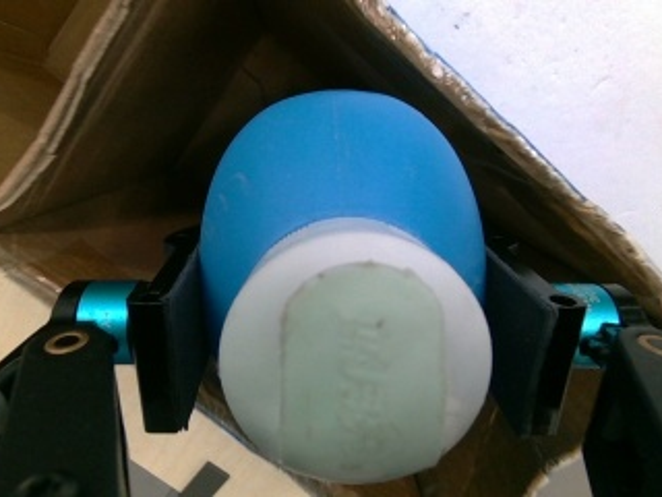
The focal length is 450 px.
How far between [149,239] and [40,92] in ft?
0.366

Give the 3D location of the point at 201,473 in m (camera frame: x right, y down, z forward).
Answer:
(-0.097, 0.168, 0.328)

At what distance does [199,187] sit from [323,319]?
21.8 centimetres

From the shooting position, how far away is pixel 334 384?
63mm

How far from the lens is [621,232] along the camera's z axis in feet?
0.329

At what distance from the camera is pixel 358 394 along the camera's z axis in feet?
0.209

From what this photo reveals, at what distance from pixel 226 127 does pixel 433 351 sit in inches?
8.71

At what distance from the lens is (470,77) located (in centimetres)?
25.1

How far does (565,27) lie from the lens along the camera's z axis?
24.6cm

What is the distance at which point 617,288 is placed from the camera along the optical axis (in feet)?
0.302

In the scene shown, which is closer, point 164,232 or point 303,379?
point 303,379

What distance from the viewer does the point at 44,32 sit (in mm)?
229

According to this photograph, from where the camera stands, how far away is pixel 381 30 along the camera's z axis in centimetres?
8.9

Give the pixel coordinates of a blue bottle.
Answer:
(340, 222)

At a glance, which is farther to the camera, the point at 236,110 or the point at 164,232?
the point at 236,110

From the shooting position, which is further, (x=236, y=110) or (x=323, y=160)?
(x=236, y=110)

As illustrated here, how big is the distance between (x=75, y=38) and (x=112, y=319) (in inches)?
9.25

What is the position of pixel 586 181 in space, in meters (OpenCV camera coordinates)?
(0.144, -0.038, 0.266)
